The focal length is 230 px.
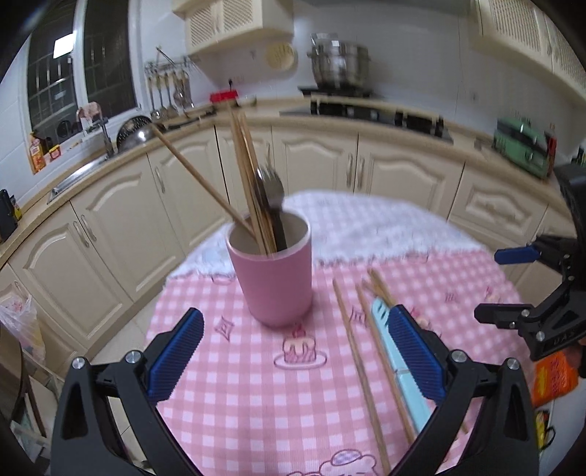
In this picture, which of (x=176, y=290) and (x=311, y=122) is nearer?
(x=176, y=290)

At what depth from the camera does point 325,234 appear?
1.206 feet

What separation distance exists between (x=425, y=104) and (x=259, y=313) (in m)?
1.327

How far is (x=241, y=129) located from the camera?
0.702 feet

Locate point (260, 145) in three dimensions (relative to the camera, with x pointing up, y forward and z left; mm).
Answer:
(482, 1010, 166)

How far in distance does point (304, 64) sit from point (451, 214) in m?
1.245

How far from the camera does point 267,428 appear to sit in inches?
6.25

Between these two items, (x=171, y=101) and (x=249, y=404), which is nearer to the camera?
(x=249, y=404)

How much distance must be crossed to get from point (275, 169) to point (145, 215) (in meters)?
0.689

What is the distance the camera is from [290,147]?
0.937m

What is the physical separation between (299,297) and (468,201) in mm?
773

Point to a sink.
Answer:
(80, 172)

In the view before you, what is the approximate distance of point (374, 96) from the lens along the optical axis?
104.2 cm

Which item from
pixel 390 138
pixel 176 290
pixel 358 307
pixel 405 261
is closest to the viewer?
pixel 358 307

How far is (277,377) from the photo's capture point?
7.93 inches

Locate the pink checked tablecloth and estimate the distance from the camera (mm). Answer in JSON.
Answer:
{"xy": [256, 402], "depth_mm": 179}

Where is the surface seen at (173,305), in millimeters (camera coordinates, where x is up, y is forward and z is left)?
(-82, 269, 167)

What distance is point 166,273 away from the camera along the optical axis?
1.143m

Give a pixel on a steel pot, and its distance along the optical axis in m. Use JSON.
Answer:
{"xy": [336, 69], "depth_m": 0.774}

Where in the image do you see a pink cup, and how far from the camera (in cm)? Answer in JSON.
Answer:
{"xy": [273, 275], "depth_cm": 19.2}

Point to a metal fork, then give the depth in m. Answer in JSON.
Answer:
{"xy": [271, 187], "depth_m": 0.230}

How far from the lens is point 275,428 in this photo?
0.159 metres
